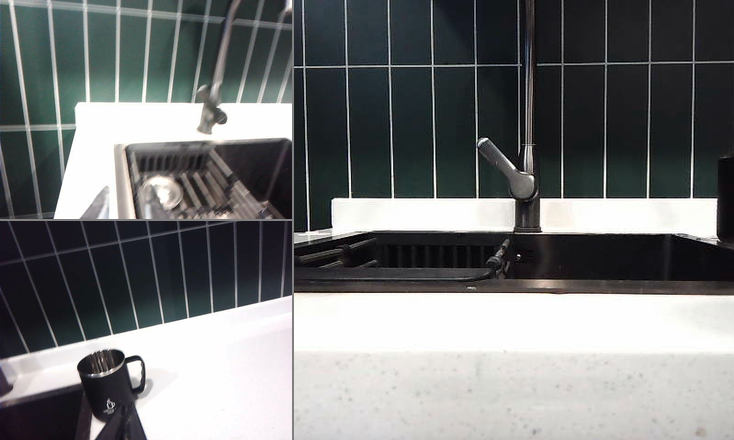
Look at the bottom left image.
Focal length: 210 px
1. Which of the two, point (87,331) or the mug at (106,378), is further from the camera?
Point (87,331)
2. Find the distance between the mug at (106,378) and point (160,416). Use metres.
About 0.124 metres
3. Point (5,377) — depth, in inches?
About 20.5 inches
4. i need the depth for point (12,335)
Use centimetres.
About 55.0 centimetres
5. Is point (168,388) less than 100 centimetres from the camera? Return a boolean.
True
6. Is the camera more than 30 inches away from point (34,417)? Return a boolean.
False
